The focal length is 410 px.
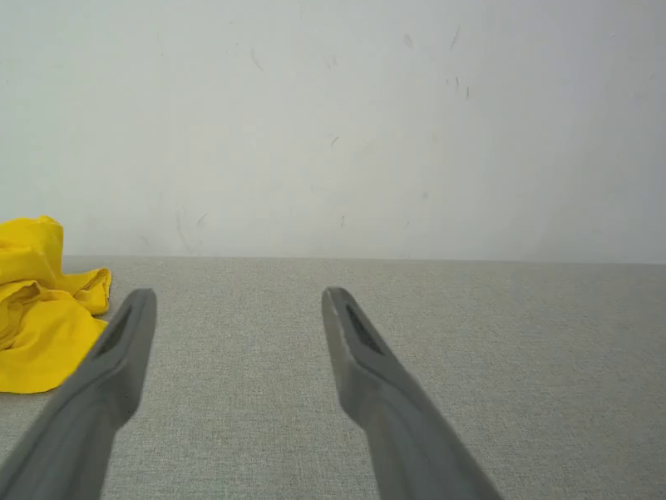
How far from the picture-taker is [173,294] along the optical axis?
0.408 meters

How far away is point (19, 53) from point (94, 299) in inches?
14.97

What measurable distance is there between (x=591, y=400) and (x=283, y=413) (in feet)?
0.753

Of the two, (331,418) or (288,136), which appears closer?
(331,418)

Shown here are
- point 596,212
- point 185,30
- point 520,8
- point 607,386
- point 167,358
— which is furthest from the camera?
point 596,212

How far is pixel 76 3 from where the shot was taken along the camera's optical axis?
1.508ft

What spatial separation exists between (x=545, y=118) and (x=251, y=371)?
22.34 inches

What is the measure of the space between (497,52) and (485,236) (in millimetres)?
281

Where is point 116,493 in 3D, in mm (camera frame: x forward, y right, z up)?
(222, -125, -144)

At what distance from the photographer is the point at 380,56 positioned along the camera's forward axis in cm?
56.4

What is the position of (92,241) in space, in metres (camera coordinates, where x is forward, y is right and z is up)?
(0.613, -0.390, 0.012)

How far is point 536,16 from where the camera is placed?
0.577 m

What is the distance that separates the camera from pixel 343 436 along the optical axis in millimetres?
277

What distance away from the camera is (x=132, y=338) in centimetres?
8.0

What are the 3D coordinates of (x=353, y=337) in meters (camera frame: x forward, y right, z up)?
(0.088, 0.004, -0.018)

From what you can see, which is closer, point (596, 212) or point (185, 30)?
point (185, 30)

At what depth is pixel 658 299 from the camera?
0.514m

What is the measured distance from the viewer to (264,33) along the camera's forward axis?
52.3 centimetres

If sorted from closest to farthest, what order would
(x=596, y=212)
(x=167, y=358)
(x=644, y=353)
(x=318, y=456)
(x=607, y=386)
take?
1. (x=318, y=456)
2. (x=167, y=358)
3. (x=607, y=386)
4. (x=644, y=353)
5. (x=596, y=212)

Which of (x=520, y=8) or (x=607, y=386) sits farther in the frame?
(x=520, y=8)

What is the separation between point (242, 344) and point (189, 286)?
0.118 metres

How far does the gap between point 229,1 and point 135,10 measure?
0.398 ft

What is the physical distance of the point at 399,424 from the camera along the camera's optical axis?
7.0cm
